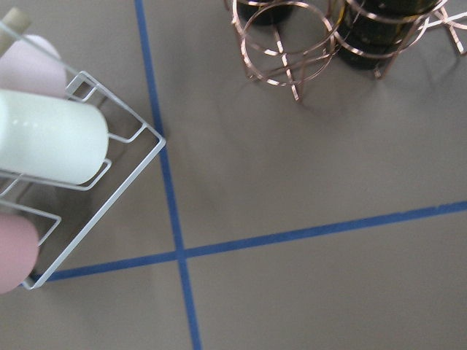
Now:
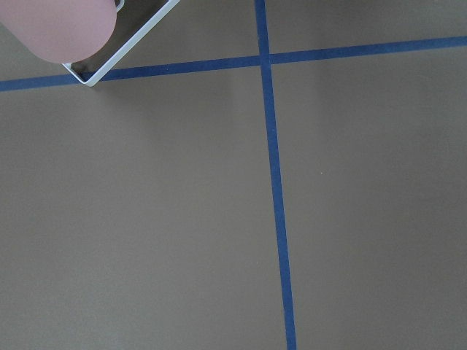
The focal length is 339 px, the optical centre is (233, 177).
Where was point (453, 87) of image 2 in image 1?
[361, 268]
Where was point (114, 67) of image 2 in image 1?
[57, 269]
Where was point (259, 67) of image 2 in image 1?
[176, 261]
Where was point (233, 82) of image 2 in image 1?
[154, 276]
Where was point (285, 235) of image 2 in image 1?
out of view
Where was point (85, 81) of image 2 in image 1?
[32, 285]
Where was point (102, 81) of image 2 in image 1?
[48, 282]
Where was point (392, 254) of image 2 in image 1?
out of view
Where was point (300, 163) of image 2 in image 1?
out of view
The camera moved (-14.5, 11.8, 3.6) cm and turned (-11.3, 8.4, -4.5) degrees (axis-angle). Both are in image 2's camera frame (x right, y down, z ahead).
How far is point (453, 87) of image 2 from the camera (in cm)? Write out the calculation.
Match in image 1: (361, 268)
Lens distortion: small
Without the rotation = (361, 268) rotated by (11.3, -8.4, 4.5) degrees = (299, 204)
Parallax in x = 299 − 453 = -154 px
Pixels from centre = 299 − 233 = 66 px
Depth = (focal length × move right − pixels from centre × move ahead) / parallax = (339 × (-14.5) − 66 × 3.6) / (-154) = (-4915.5 − 237.6) / (-154) = -5153.1 / (-154) = 33.5 cm
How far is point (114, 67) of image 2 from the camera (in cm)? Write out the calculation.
Match in image 1: (57, 269)
Lens distortion: small
Without the rotation = (57, 269) rotated by (11.3, -8.4, 4.5) degrees = (-10, 188)
Parallax in x = -10 − 114 = -124 px
Pixels from centre = -10 − 233 = -243 px
Depth = (focal length × move right − pixels from centre × move ahead) / parallax = (339 × (-14.5) − (-243) × 3.6) / (-124) = (-4915.5 − (-874.8)) / (-124) = -4040.7 / (-124) = 32.6 cm
